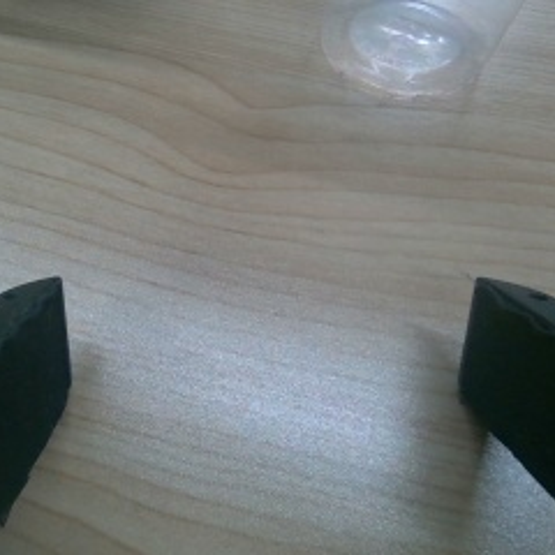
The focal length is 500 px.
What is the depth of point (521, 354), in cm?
7.4
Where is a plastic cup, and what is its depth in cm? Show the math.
Location: (415, 47)
Endpoints: (324, 48), (496, 48)
Size in pixels = 496 - 324 = 172 px
Real size ≈ 5.0 cm
Distance = focal length * real size / size in pixels = 500 * 5.0 / 172 = 14.5 cm
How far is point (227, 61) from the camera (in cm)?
14.9
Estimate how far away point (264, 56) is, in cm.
15.0
